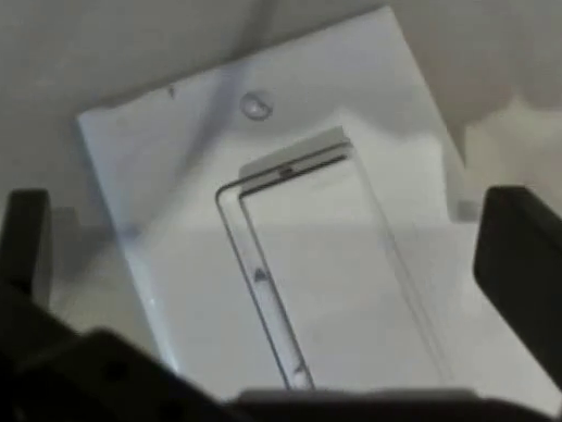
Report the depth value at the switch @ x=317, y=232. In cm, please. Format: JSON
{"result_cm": 17.3}
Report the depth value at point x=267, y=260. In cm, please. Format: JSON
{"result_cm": 17.1}
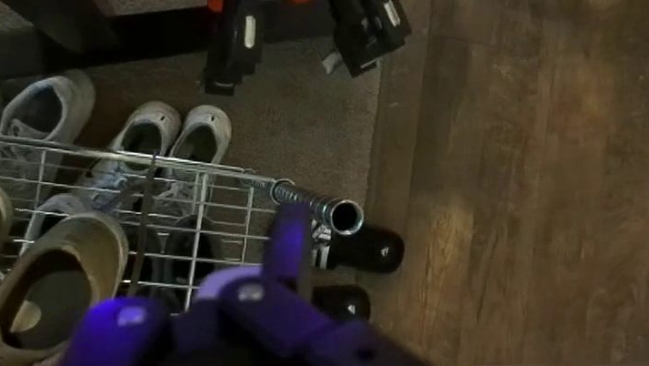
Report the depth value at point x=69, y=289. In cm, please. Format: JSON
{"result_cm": 57.5}
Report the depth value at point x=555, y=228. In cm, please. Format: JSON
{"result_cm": 130.0}
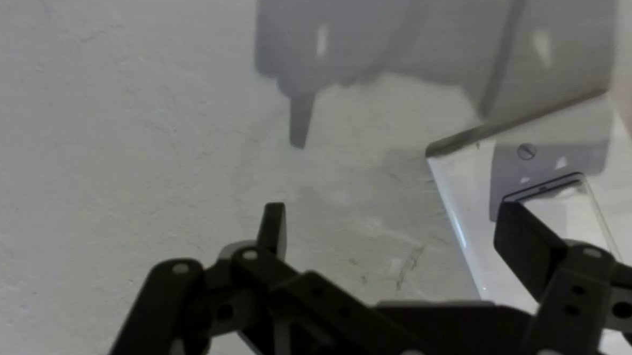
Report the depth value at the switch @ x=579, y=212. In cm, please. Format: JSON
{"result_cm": 15.3}
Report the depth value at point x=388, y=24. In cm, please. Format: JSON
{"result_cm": 18.4}
